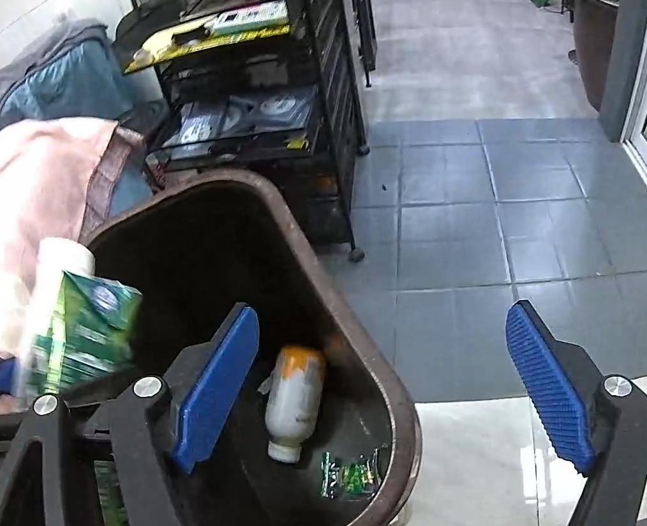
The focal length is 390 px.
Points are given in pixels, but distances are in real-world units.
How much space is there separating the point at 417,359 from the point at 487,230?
1.435ft

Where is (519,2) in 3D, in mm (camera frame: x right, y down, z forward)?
(1639, -2229, 2533)

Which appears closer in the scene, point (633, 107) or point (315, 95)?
point (315, 95)

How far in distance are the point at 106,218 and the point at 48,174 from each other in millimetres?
89

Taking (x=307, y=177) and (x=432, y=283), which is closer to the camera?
(x=307, y=177)

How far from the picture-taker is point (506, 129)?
131.2 cm

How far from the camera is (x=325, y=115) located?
744 mm

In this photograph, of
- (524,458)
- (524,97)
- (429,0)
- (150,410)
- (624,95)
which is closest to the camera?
(150,410)

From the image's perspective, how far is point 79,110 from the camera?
92.7 centimetres

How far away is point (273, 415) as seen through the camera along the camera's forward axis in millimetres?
431

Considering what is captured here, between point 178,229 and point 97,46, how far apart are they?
3.444 feet

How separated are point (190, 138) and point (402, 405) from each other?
2.373ft

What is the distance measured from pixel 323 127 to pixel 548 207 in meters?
0.741

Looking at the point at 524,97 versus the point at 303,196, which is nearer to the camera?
the point at 303,196

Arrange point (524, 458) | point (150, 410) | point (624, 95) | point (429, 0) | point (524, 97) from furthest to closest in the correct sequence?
1. point (429, 0)
2. point (524, 97)
3. point (624, 95)
4. point (524, 458)
5. point (150, 410)

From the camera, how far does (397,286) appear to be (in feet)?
3.299

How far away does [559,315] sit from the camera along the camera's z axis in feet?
2.735

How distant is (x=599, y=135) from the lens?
117.2cm

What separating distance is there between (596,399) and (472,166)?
1286 mm

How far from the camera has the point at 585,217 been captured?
0.975 m

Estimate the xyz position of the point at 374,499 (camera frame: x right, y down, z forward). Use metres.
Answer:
(0.019, 0.113, 0.161)

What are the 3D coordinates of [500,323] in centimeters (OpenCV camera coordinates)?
(41.7, 15.6, 86.9)

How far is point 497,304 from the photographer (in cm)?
90.2
